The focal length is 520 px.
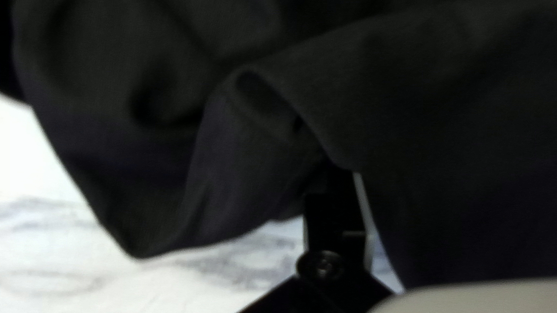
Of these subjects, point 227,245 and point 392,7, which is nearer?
point 392,7

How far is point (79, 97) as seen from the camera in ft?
0.42

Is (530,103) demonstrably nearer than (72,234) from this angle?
Yes

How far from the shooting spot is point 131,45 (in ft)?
0.43

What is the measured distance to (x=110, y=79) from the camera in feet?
0.43

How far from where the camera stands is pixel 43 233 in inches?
8.33

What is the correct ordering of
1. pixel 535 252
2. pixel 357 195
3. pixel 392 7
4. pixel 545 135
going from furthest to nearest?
pixel 535 252, pixel 545 135, pixel 392 7, pixel 357 195

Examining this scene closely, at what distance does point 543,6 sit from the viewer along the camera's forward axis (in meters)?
0.15

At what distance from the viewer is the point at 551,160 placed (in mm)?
181

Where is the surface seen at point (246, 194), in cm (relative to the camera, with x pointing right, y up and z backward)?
(-0.8, -1.0, -13.8)

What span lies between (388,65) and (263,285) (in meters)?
0.12

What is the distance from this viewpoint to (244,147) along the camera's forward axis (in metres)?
0.13

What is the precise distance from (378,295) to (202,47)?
0.08 meters

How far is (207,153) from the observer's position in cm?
13.8

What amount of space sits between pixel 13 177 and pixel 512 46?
181 millimetres

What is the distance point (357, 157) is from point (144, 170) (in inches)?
2.30

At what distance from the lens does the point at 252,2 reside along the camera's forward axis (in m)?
0.14

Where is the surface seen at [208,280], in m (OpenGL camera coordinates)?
(-0.030, -0.053, -0.224)

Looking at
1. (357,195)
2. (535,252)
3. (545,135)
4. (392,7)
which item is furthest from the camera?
(535,252)

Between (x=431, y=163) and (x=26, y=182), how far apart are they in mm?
150

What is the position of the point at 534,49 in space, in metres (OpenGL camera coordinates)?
(0.078, 0.033, -0.159)

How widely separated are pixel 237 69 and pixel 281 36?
0.067 feet
